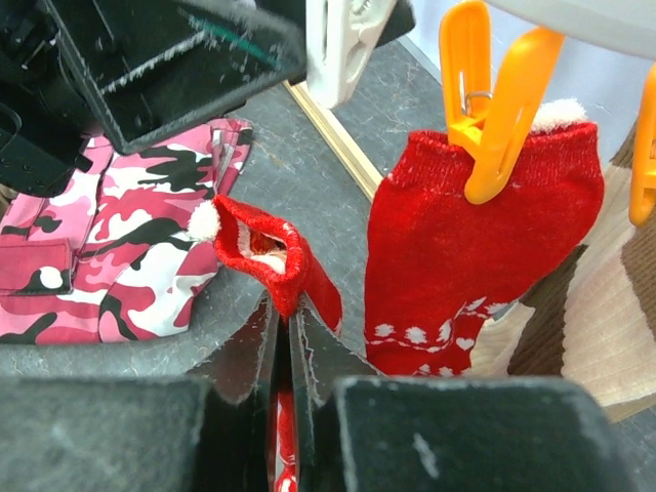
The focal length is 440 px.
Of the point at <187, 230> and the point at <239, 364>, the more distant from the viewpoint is the point at <187, 230>.
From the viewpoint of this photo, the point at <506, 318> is twenty-one centimetres away.
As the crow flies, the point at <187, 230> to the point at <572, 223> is forty-two centimetres.
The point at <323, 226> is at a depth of fifty-two centimetres.
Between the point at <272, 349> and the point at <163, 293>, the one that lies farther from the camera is the point at <163, 293>.
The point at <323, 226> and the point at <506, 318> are thirty-three centimetres apart.
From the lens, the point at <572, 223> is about sixteen centimetres away.
